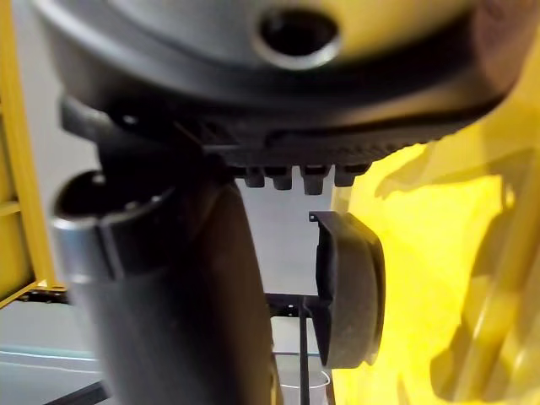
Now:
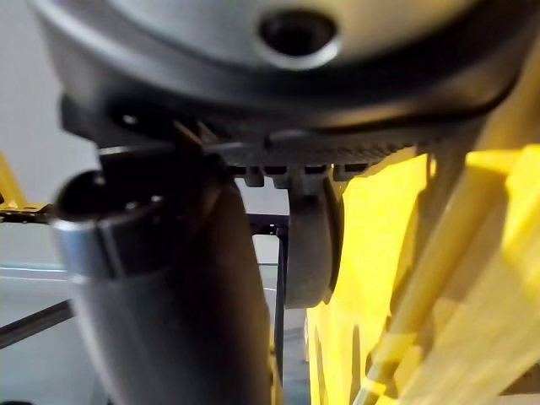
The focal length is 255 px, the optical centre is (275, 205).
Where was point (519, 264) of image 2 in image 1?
out of view
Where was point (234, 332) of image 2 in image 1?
on the gripper
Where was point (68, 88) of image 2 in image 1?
on the gripper
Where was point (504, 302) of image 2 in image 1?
out of view
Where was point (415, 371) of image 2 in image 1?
out of view
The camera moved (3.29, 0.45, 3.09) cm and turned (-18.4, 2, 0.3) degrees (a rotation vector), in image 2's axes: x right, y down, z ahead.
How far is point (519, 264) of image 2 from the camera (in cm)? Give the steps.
In image 1: out of view, so can't triangulate
Estimated depth ≈ 6.8 cm
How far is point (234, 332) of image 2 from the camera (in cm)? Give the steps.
In image 1: it moves with the camera, so can't triangulate
Estimated depth ≈ 6.5 cm
